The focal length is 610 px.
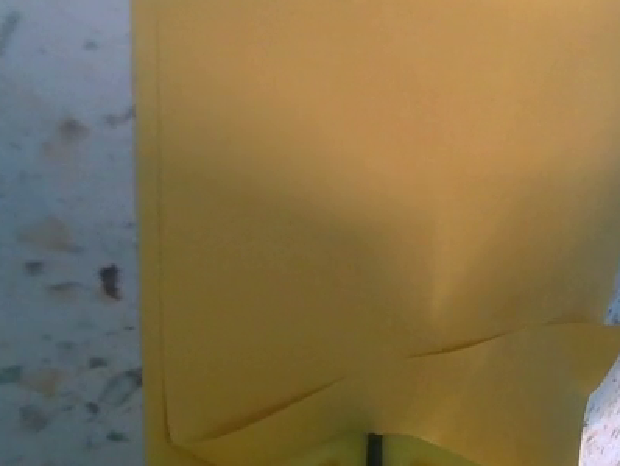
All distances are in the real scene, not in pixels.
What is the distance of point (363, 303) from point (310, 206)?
0.058 ft

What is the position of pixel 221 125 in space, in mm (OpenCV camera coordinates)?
(-9, -11, 63)

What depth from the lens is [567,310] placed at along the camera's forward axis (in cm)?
12.1

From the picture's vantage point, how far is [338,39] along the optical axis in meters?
0.068

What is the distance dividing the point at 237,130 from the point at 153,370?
0.027 meters

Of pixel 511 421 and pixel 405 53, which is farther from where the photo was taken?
pixel 511 421

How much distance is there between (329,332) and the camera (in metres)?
0.081

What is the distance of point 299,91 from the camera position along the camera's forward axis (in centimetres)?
6.7

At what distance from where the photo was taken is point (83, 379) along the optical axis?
0.062m

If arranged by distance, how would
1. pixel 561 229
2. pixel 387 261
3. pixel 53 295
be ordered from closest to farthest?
pixel 53 295, pixel 387 261, pixel 561 229

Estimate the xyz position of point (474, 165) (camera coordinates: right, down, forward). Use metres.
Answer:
(0.024, -0.010, 0.089)

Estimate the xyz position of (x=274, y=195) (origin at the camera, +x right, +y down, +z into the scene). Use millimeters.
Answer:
(-4, -4, 69)

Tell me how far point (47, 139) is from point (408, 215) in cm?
4.7

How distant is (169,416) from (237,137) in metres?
0.032

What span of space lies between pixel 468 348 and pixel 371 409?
2.2cm

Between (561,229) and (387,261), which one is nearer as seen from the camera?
(387,261)

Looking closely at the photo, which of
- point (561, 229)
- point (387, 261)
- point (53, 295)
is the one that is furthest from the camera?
point (561, 229)

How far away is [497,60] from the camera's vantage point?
0.278ft

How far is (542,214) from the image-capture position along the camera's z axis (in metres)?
0.104

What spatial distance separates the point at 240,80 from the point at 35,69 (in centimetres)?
1.9

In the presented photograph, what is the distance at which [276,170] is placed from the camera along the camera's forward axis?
0.225 feet

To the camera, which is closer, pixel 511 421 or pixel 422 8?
pixel 422 8

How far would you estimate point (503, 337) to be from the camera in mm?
108
